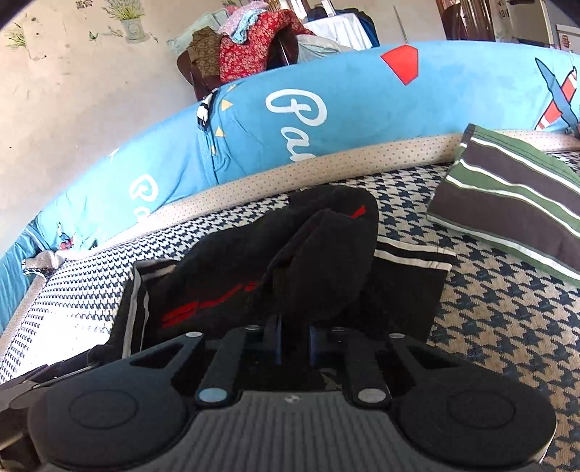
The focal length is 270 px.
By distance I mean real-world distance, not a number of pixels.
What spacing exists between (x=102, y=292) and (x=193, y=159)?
0.913 feet

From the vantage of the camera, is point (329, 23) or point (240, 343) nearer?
point (240, 343)

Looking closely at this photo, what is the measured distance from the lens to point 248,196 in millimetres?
389

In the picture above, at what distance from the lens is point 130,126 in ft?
3.221

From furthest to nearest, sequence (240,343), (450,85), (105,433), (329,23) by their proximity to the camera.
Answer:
(329,23) > (450,85) > (240,343) > (105,433)

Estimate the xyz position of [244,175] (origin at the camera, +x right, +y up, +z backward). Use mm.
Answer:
(-72, 118, -403)

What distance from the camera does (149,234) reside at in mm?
467

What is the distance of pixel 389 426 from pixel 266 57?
123.0cm

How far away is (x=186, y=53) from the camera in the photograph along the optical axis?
3.369 ft

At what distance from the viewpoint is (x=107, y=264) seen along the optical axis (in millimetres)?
445

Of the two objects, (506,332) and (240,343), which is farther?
(506,332)

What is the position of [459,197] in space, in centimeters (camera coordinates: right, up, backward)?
(15.2, 5.0, -20.8)

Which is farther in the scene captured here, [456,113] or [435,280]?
[456,113]

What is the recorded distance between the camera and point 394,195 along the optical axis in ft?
0.960

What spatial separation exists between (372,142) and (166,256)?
1.117 ft

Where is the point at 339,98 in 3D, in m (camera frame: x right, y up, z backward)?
(0.067, 0.211, -0.326)

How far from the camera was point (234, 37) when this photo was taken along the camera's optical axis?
37.01 inches

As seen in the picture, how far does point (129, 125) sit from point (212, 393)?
51.91 inches

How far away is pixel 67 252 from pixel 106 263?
0.261 metres

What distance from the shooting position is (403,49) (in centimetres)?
27.9

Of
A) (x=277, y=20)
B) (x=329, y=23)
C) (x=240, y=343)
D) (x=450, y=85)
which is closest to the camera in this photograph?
(x=240, y=343)

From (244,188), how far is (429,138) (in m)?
0.275

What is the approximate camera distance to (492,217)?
0.182 metres
